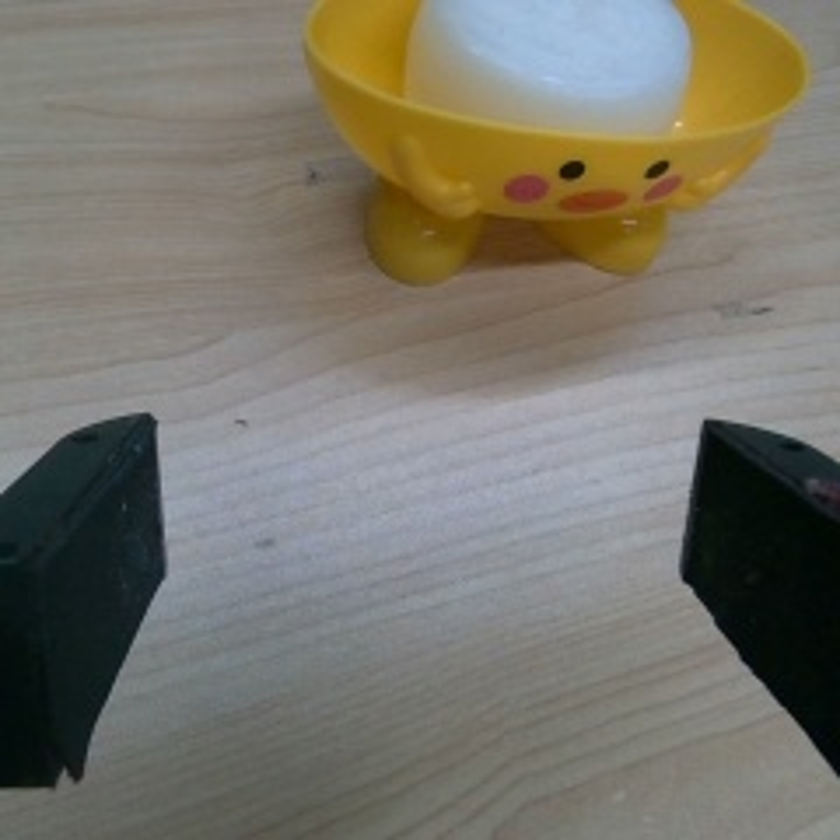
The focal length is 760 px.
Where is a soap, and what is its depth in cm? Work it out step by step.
Position in the image: (565, 64)
Edges: (407, 68), (687, 68)
Size in pixels = 687 - 407 = 280 px
True size: about 6.4 cm
Distance from the camera = focal length * true size / size in pixels = 760 * 6.4 / 280 = 17.4 cm
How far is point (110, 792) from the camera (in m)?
0.14
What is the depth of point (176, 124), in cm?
22.9
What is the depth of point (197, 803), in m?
0.14
